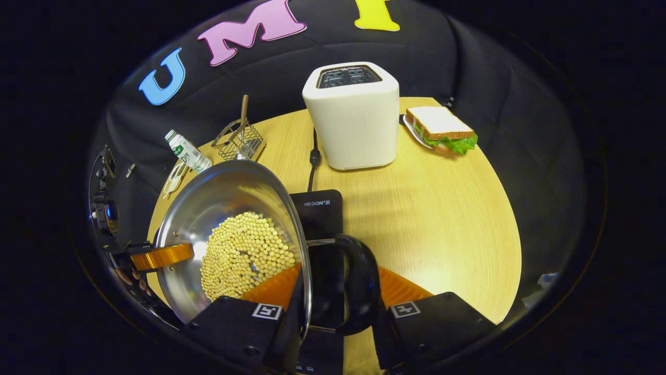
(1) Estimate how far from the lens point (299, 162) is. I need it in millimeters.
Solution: 336 mm.
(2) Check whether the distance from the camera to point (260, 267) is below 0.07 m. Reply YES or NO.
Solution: NO.
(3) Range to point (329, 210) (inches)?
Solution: 8.1 in.
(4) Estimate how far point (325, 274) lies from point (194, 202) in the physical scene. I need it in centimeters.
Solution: 23.3 cm.
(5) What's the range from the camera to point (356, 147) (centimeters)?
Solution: 23.7 cm.
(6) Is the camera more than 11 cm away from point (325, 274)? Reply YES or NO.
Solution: YES.
